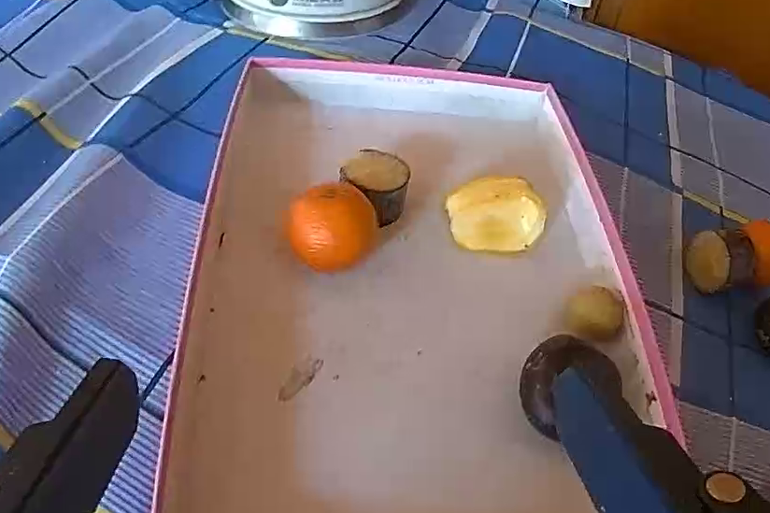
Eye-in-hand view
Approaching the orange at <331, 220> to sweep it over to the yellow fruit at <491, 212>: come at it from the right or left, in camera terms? Left
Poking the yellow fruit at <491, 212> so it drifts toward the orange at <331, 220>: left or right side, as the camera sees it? Right
